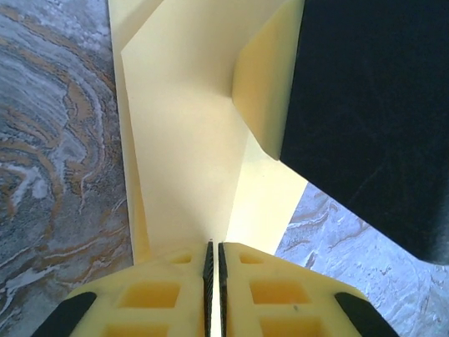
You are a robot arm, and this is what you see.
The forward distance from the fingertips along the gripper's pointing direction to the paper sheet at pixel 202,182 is 22 mm.
